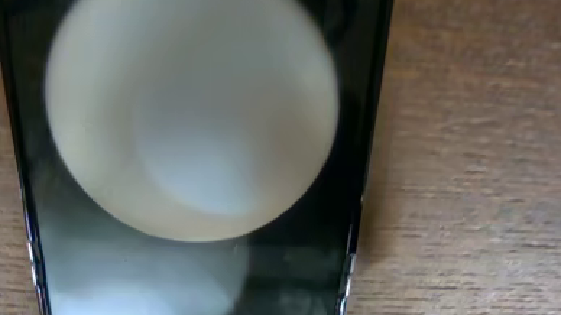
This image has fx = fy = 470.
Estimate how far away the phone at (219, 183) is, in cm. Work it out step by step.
Physical span ≈ 7.6 cm
Edges: (20, 183), (363, 183)
Span in the image = 363 - 20 = 343 px
Depth = focal length * physical span / span in the image = 470 * 7.6 / 343 = 10.4 cm
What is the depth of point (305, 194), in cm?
10.3
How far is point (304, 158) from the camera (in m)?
0.10
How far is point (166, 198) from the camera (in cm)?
10.4
